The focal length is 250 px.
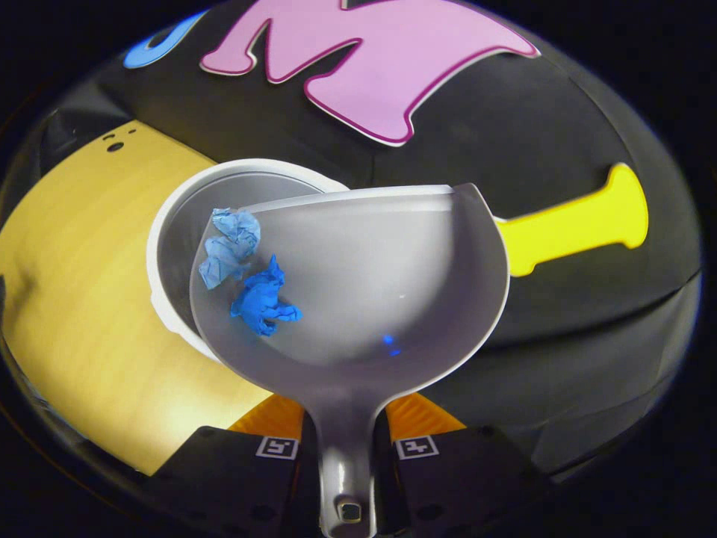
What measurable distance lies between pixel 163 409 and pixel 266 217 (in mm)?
389

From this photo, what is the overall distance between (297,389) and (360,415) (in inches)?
1.30

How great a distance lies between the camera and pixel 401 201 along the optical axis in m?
0.154

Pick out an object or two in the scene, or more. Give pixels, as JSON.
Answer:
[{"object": "dustpan", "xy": [377, 285]}, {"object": "white bin", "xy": [179, 224]}, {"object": "pale blue paper wad", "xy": [228, 242]}, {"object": "darker blue scrap", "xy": [261, 297]}]

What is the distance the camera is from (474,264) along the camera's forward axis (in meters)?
0.131

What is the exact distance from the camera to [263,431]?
0.220ft

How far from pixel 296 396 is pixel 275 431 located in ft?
0.080

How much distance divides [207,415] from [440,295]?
394 mm

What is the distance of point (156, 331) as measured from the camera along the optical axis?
0.259 metres

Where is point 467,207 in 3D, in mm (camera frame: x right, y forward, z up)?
(75, 146, 48)

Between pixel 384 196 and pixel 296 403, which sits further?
pixel 384 196

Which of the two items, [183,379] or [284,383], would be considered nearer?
[284,383]

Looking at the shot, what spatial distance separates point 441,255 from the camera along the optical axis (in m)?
0.144

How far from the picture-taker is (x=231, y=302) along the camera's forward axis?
0.446 ft

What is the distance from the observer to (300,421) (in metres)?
0.078

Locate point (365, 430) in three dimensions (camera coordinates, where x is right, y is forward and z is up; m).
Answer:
(0.004, 0.078, -0.075)

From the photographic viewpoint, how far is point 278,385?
96 mm

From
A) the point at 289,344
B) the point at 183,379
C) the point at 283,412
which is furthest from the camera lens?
the point at 183,379
